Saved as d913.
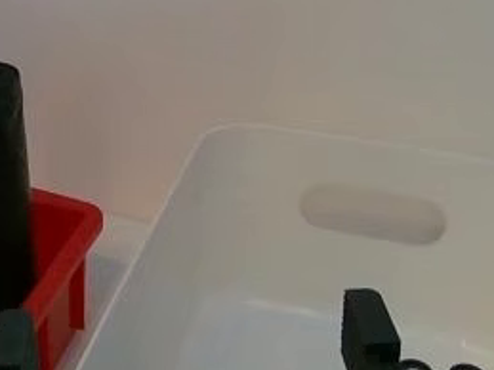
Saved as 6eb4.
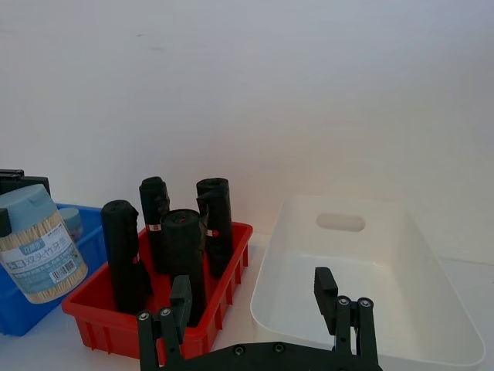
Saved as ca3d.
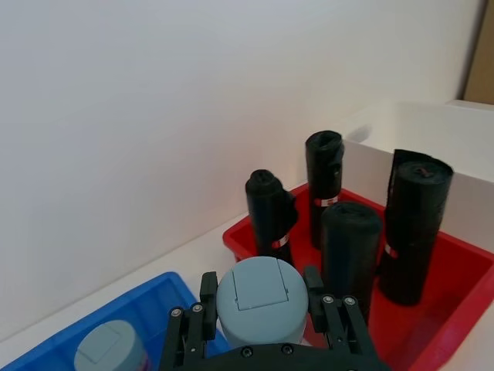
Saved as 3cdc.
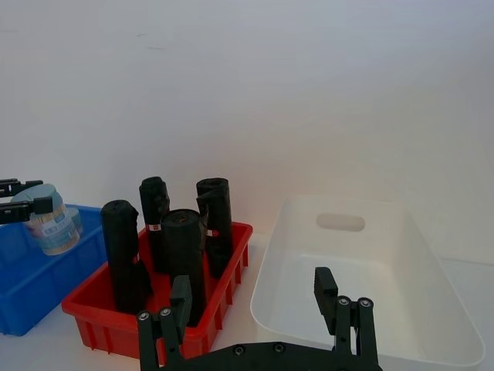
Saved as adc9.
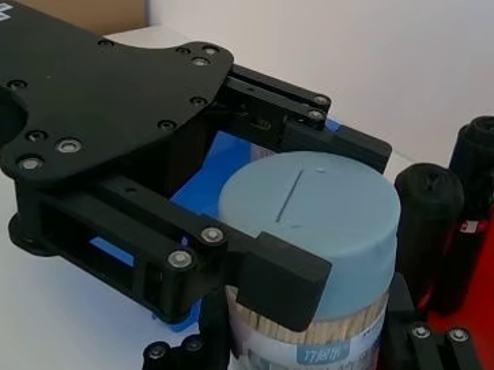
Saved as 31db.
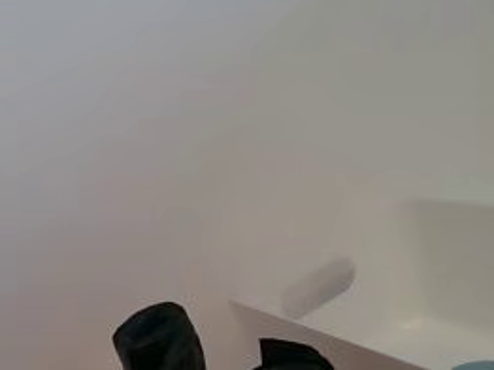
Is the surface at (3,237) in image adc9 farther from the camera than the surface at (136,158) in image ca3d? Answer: Yes
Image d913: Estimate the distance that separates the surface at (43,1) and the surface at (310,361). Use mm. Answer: 269
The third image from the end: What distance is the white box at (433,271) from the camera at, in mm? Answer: 343
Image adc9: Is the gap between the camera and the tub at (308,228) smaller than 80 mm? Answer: No
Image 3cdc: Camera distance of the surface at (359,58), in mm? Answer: 458
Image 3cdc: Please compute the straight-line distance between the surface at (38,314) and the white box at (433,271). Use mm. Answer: 505
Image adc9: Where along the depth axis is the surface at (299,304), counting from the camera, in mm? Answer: 118
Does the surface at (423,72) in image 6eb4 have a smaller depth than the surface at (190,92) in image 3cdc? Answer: Yes
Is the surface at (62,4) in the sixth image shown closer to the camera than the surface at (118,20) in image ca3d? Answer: No
